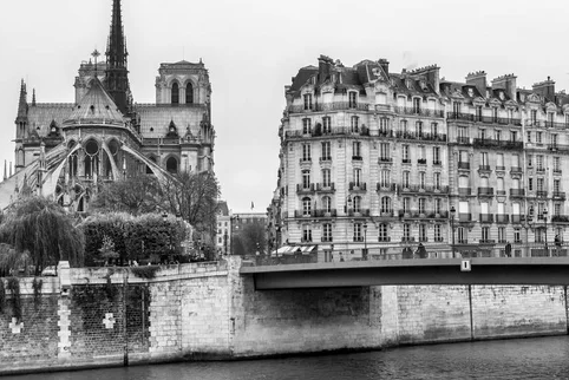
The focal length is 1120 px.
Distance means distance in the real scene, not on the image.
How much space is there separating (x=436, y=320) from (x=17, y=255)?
21.8 meters

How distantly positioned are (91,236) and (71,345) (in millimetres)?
13199

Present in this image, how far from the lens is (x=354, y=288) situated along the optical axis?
2135 inches

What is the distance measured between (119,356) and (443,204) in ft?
102

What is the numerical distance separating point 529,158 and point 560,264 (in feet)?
124

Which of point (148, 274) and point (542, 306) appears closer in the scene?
point (148, 274)

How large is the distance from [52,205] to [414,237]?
26.9 metres

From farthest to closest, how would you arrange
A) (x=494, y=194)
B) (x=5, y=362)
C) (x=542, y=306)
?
(x=494, y=194), (x=542, y=306), (x=5, y=362)

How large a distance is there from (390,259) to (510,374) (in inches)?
263

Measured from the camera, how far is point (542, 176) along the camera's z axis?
77.6 m

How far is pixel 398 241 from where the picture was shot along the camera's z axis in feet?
233

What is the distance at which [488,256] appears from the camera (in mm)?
42845

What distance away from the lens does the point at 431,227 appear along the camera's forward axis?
72769 mm

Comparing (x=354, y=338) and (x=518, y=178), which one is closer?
(x=354, y=338)

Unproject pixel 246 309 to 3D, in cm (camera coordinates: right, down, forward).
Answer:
(-174, 544, 5107)

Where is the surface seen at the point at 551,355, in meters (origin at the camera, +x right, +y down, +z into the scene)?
(12.30, 7.63, 51.69)

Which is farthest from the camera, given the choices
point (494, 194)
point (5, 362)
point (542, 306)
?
point (494, 194)

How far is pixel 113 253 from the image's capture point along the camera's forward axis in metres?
57.0

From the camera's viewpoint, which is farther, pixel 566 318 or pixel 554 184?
pixel 554 184

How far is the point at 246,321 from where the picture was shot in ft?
167

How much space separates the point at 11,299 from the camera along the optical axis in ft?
155

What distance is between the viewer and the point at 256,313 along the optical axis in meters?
51.3

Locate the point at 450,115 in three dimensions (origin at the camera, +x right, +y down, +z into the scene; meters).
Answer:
(10.97, -4.96, 74.15)
